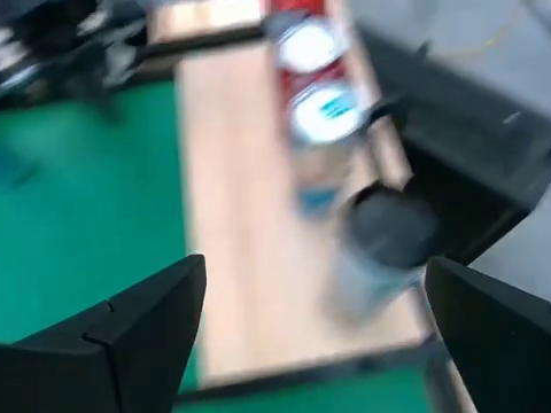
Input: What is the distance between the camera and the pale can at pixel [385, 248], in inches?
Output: Somewhere near 7.7 in.
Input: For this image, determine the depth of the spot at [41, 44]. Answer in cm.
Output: 35.7 cm.
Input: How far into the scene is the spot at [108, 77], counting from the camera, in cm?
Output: It's 37.9 cm away.
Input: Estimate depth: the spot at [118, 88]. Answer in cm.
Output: I'd say 53.5 cm.
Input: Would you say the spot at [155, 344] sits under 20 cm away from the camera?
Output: yep
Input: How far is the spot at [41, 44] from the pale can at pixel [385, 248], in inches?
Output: About 14.5 in apart.
